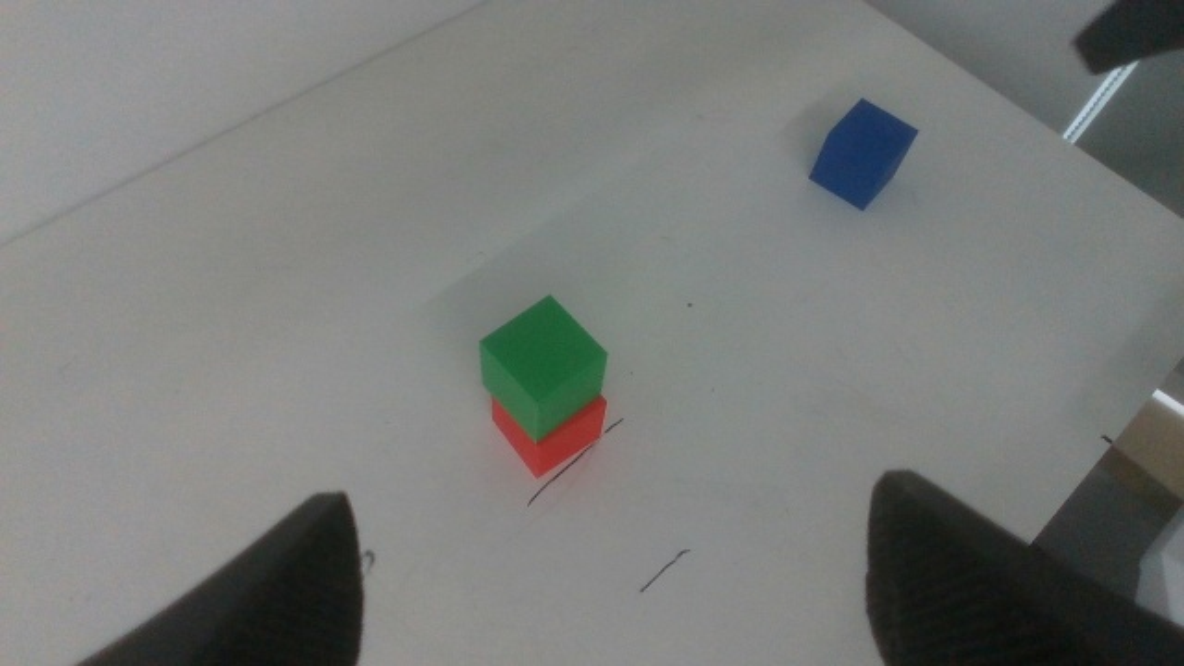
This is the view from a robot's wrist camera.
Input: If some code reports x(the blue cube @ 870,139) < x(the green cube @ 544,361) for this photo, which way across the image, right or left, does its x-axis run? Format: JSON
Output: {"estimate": "left"}
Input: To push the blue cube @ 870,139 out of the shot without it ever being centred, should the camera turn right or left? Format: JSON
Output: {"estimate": "left"}
